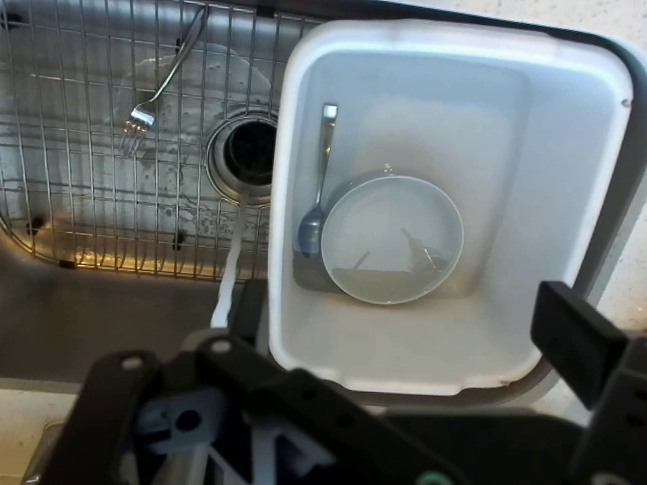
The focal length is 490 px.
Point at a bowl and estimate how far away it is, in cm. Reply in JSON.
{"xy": [391, 238], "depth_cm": 62.9}
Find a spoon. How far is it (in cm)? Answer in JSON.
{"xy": [321, 182], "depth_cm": 62.1}
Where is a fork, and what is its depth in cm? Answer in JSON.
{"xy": [162, 88], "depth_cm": 58.5}
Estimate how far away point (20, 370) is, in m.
0.522
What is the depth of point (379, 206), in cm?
61.0
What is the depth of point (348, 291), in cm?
63.1
